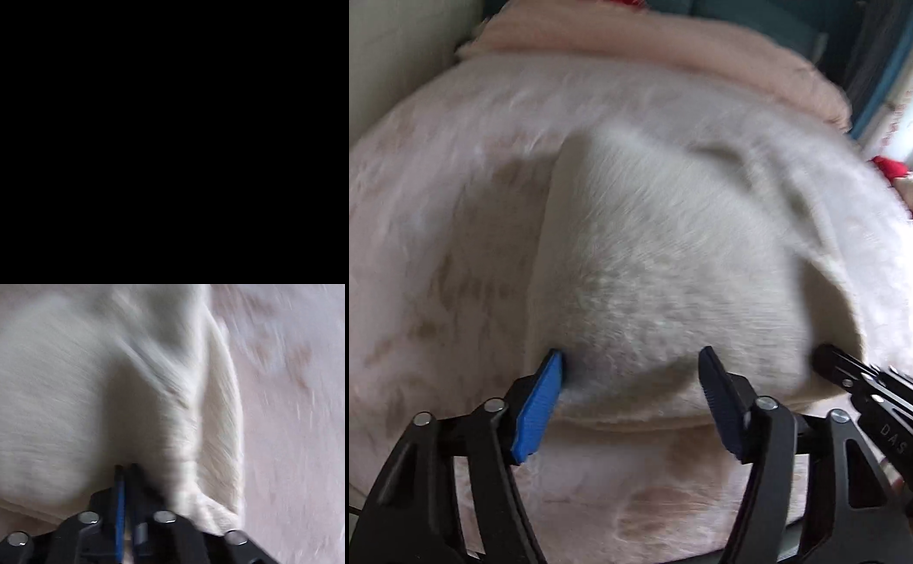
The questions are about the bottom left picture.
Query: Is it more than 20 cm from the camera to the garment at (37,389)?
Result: no
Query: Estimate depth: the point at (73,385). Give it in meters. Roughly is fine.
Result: 0.13 m
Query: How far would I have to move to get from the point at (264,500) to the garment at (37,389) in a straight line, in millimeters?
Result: 168 mm
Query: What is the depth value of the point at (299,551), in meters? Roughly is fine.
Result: 0.12 m
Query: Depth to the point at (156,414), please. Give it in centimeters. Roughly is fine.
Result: 10 cm
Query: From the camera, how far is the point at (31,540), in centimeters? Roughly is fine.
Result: 6 cm
